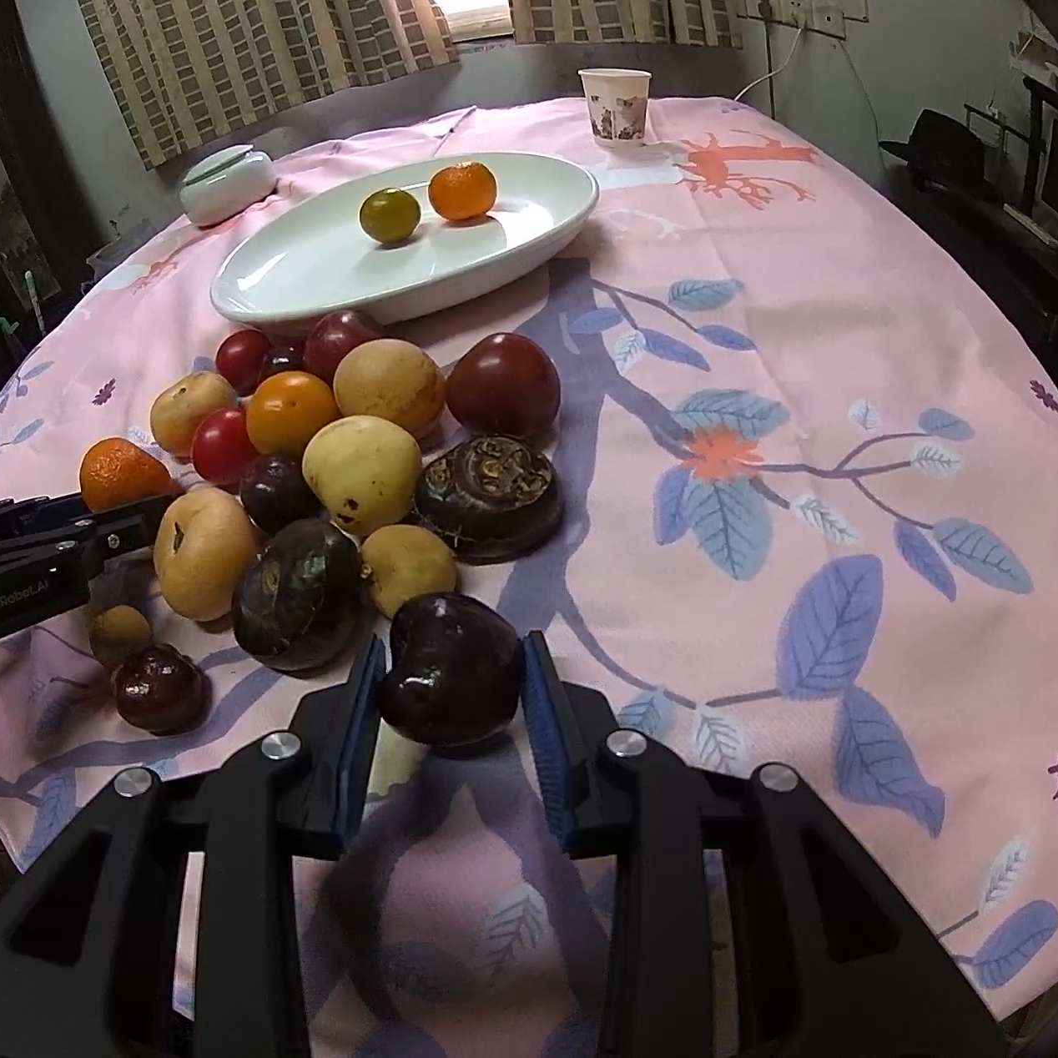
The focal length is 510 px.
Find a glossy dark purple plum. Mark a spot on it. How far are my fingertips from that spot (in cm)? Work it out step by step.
Where the fingertips would meet: pixel (459, 660), depth ≈ 12.9 cm
Glossy dark purple plum: pixel (448, 667), depth ≈ 10.4 cm
Forward = object depth - fingertip depth = 10.4 - 12.9 = -2.5 cm
Right of the fingertips ≈ -0.3 cm
Down from the fingertips ≈ -0.6 cm
Total distance = √(forward² + right² + down²) = √((-2.5)² + (-0.3)² + (-0.6)²) = 2.6 cm
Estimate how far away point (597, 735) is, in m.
0.080
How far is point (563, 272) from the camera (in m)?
0.248
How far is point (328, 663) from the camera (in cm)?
14.4
